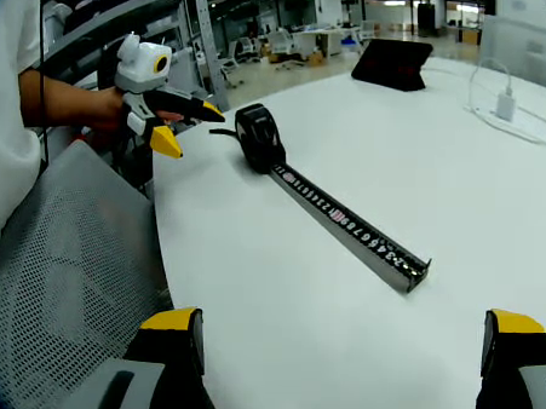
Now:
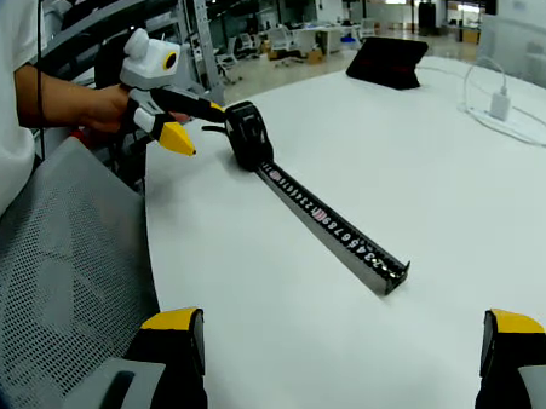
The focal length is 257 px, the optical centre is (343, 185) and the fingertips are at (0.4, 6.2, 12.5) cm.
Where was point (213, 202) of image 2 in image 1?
[224, 204]
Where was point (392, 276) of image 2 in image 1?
[414, 274]
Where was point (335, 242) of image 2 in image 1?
[355, 242]
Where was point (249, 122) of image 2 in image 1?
[262, 125]
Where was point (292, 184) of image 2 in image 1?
[307, 186]
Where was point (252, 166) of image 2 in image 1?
[264, 168]
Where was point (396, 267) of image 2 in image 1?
[417, 264]
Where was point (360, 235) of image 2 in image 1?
[379, 234]
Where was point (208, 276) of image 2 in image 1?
[216, 277]
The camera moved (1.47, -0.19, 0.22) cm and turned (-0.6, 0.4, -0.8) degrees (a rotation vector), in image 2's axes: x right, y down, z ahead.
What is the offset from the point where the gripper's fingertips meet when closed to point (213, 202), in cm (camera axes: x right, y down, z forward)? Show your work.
In image 1: (224, 204)
Lens distortion: too large to triangulate
Depth ≈ 28.4 cm
Right of the camera ≈ -15.9 cm
Down from the camera ≈ 2.0 cm
Offset = (right, down, depth) - fingertips = (-15.9, 2.0, 28.4) - (0.4, 6.2, 12.5) = (-16.3, -4.2, 15.9) cm
Between the fingers? no
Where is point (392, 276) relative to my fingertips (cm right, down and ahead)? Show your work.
In image 1: (414, 274)
Lens distortion: too large to triangulate
Depth ≈ 18.2 cm
Right of the camera ≈ 3.7 cm
Down from the camera ≈ 6.8 cm
Offset = (right, down, depth) - fingertips = (3.7, 6.8, 18.2) - (0.4, 6.2, 12.5) = (3.3, 0.6, 5.7) cm
Between the fingers? no
